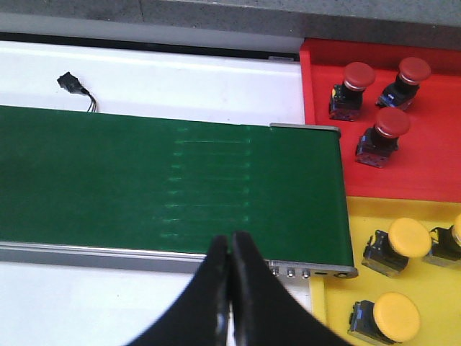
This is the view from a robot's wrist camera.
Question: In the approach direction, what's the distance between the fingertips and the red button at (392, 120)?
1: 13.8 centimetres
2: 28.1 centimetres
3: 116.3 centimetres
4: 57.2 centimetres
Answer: 2

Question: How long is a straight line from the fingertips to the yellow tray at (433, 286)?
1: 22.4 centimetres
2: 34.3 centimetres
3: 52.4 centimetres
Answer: 2

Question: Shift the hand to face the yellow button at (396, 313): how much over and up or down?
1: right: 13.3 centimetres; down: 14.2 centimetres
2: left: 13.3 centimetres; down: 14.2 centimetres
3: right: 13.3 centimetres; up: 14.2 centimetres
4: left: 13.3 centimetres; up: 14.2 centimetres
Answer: 1

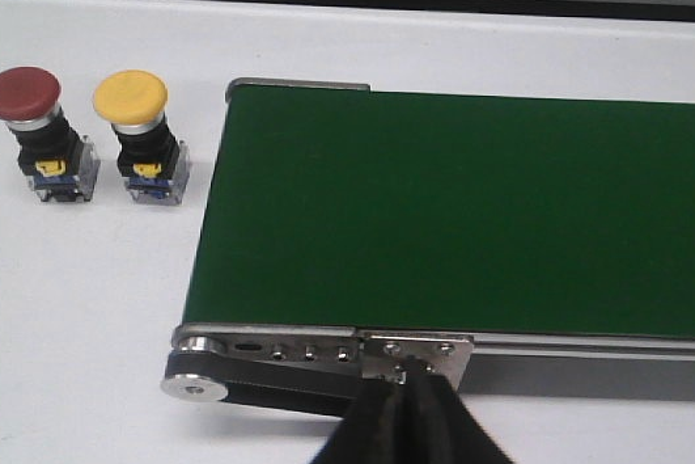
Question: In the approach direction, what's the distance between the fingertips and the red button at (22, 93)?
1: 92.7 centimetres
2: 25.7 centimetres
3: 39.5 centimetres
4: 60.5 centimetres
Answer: 2

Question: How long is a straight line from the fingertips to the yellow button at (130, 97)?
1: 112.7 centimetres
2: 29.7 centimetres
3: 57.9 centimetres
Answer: 2

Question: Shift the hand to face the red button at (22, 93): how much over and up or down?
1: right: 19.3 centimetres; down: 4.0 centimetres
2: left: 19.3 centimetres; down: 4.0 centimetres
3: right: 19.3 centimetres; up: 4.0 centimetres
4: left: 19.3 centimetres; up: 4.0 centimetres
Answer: 4

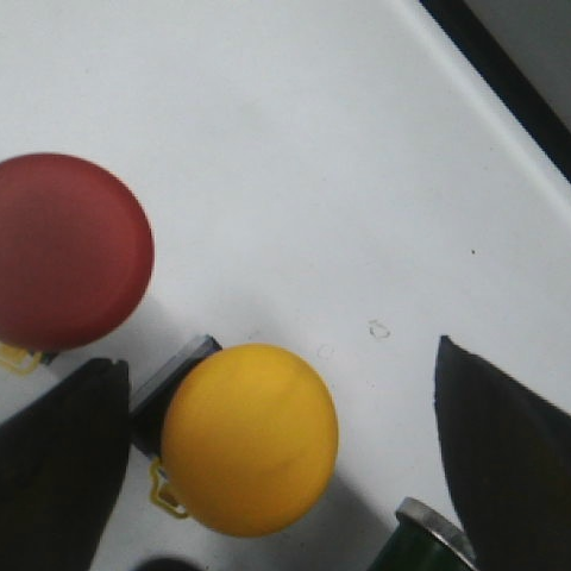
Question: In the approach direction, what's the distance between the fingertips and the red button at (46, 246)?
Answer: 1.0 centimetres.

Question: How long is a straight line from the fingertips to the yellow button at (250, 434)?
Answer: 0.8 centimetres.

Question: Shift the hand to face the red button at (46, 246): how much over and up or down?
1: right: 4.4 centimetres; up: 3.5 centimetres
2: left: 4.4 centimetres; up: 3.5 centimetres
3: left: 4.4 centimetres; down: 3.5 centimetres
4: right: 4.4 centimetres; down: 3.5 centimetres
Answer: 2

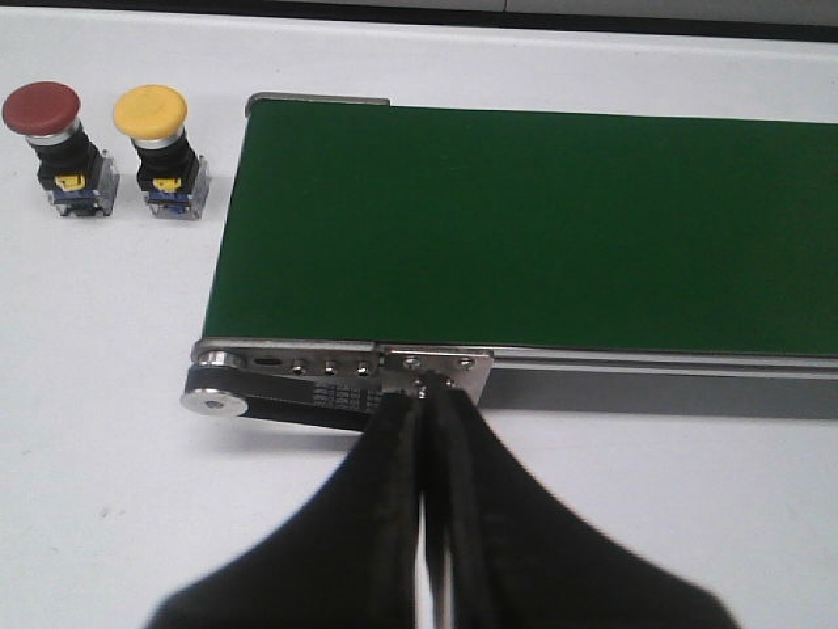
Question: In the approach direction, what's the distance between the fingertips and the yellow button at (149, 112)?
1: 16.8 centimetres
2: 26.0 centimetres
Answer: 2

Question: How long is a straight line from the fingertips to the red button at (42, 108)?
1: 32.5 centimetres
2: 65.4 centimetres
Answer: 1

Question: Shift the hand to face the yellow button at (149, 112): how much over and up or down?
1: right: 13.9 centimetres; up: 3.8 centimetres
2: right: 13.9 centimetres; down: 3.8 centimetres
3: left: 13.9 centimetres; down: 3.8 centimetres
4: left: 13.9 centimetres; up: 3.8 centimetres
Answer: 4

